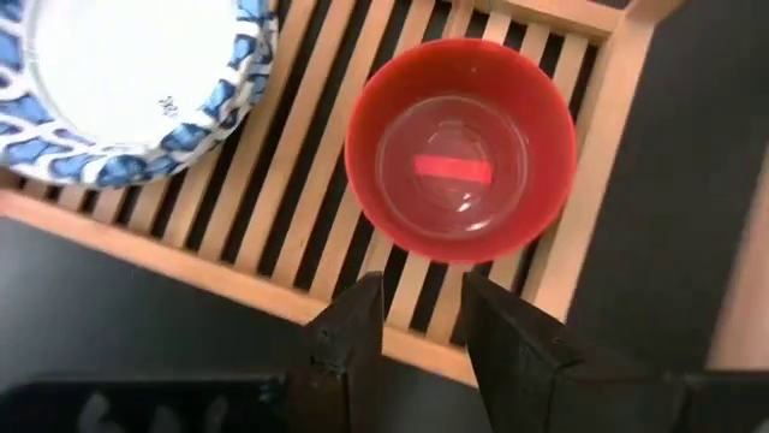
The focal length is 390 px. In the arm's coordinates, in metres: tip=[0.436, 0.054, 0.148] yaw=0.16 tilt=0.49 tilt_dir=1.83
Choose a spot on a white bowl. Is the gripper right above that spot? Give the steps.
White bowl: at (135, 76)
Where the gripper would land: (415, 280)
Offset right in the picture ≈ -0.187 m
Offset up in the picture ≈ 0.135 m
Picture right, in the arm's axes = (cos(yaw), sin(yaw)) = (cos(0.16), sin(0.16)) = (0.987, 0.159)
Picture up, in the arm's axes = (-sin(yaw), cos(yaw)) = (-0.159, 0.987)
Move = offset right * picture right + offset up * picture up = -0.187 * (0.987, 0.159) + 0.135 * (-0.159, 0.987) = (-0.206, 0.104) m
Goal = tip + move = (0.436, 0.054) + (-0.206, 0.104) = (0.230, 0.158) m
Distance to move = sqrt((-0.206)^2 + 0.104^2) = 0.231 m
Lined up (within 0.02 m)? 0.231 >= 0.02, so no
